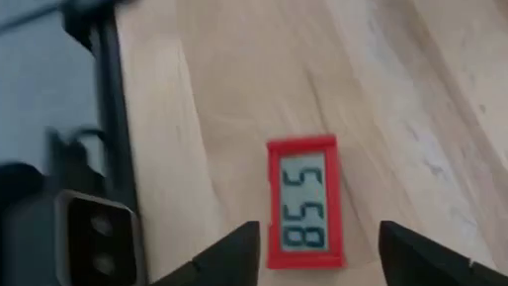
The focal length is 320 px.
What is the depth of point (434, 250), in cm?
8.0
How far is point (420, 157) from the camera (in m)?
0.152
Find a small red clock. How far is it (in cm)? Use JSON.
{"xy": [304, 228], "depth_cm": 13.8}
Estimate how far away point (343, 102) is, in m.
0.168
